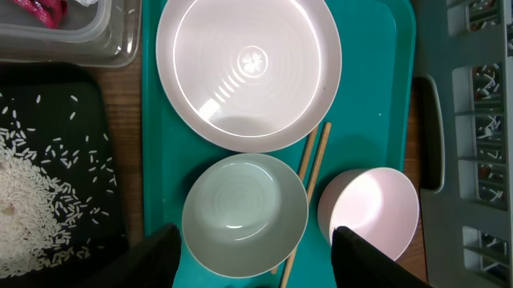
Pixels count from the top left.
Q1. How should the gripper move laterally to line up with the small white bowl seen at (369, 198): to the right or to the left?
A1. right

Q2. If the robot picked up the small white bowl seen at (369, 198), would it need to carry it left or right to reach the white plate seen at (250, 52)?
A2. left

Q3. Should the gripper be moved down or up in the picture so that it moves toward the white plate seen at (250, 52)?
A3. up

